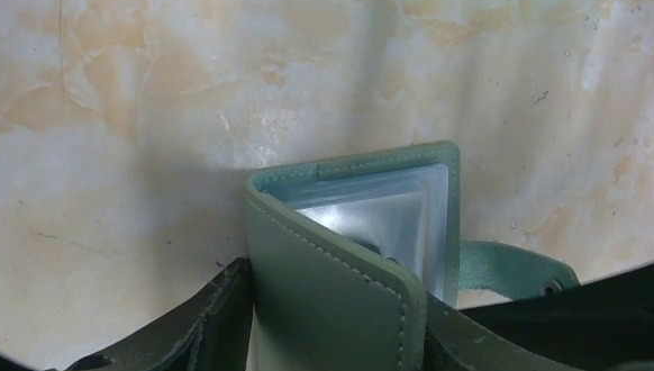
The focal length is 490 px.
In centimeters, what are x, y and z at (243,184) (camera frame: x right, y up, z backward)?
(-2.5, 0.0, -14.4)

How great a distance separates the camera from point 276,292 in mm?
128

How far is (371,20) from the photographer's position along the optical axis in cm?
15.3

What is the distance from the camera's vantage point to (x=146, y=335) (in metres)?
0.085

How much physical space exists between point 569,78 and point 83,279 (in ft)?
0.637

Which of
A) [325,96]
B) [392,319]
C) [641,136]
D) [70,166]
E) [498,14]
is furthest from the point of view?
[641,136]

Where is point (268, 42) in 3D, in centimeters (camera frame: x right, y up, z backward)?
(-1.7, 4.0, -13.9)

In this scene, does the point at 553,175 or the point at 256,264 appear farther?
the point at 553,175

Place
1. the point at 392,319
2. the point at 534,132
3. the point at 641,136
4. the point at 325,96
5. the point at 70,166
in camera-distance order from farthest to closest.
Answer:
the point at 641,136 > the point at 534,132 > the point at 325,96 > the point at 70,166 > the point at 392,319

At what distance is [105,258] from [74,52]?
54 millimetres

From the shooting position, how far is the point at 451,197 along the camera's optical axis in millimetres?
184

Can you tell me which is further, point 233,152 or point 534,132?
point 534,132

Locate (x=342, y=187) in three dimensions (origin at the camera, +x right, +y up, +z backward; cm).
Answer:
(0.5, -0.1, -16.0)

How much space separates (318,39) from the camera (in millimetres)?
146

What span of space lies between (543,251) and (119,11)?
19.4 cm

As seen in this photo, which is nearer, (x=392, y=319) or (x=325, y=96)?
(x=392, y=319)

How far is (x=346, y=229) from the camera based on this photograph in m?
0.162

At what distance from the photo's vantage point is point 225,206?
14.3 cm

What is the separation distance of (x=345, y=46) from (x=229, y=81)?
38mm

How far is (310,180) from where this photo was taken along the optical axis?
154mm

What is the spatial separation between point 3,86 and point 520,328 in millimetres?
153

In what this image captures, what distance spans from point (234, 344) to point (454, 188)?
0.109m

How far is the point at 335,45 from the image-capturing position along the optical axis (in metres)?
0.149
